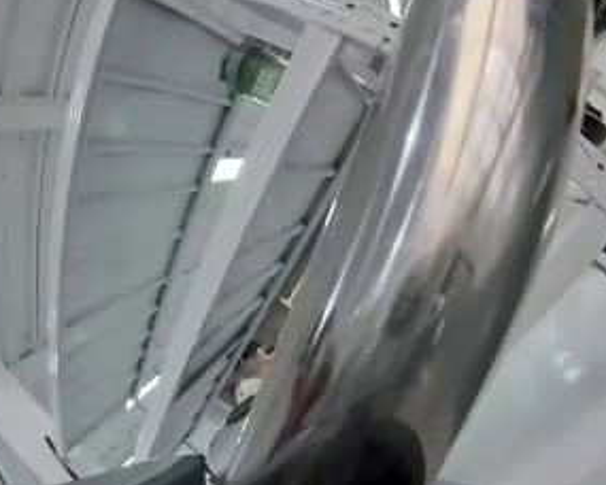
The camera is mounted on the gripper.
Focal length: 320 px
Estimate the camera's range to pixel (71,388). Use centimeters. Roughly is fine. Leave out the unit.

100

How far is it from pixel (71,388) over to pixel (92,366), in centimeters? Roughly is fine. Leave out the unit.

13

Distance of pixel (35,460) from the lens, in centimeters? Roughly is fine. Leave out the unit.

112

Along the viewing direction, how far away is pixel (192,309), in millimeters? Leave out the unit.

578

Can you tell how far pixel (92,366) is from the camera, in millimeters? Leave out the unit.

1096

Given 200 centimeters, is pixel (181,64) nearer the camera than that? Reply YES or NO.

YES

